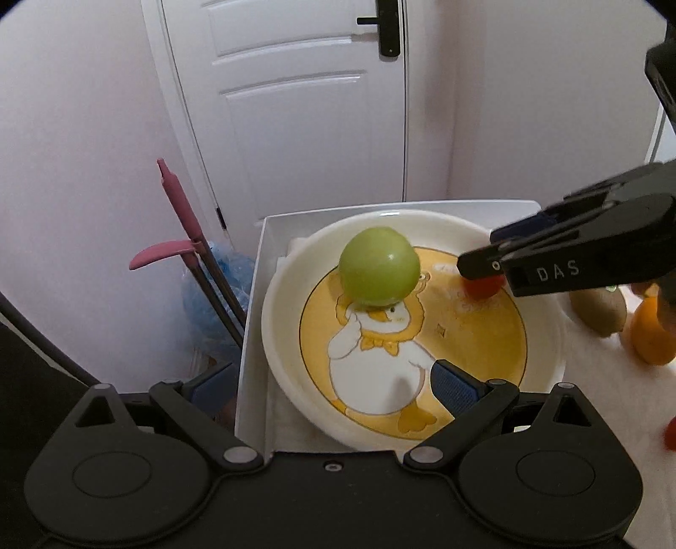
1. Find the depth of the cream plate located at <279, 337>.
18.8cm
2. what depth is the kiwi located at <598, 310> at
18.4cm
3. Please identify which of the spot at pixel <325, 160> and the white tray located at <253, 337> is nearest the camera.
the white tray located at <253, 337>
4. depth from camera for the spot at pixel <85, 342>
49.8cm
